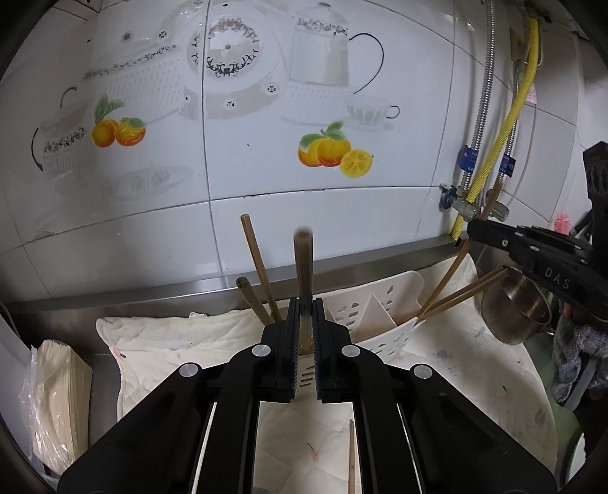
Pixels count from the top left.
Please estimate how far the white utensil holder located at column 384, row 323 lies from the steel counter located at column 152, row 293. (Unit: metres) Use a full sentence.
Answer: The distance of the white utensil holder located at column 384, row 323 from the steel counter located at column 152, row 293 is about 0.301 m.
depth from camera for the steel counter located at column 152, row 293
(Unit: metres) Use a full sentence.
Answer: In camera coordinates, the steel counter located at column 152, row 293 has a depth of 0.260 m.
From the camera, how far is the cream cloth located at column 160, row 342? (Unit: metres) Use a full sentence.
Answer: The distance between the camera and the cream cloth located at column 160, row 342 comes out to 0.259 m.
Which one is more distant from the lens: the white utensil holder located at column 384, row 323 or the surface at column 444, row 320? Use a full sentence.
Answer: Ranking the white utensil holder located at column 384, row 323 and the surface at column 444, row 320 by depth, the farther comes out as the surface at column 444, row 320.
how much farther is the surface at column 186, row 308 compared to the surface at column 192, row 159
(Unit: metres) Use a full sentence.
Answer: In this image, the surface at column 186, row 308 is behind the surface at column 192, row 159 by roughly 0.064 m.
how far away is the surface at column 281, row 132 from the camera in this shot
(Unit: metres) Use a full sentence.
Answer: The surface at column 281, row 132 sits 0.223 m from the camera.
